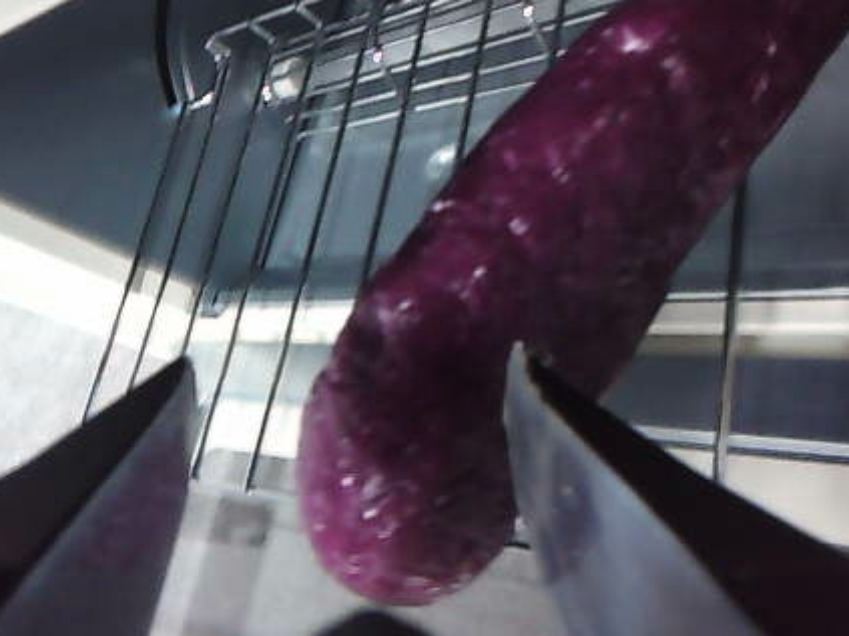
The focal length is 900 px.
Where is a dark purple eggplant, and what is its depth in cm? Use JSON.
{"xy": [564, 247], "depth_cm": 13.6}
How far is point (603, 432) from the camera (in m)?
0.106
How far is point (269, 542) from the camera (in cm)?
31.8
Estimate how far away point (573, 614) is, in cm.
10.7
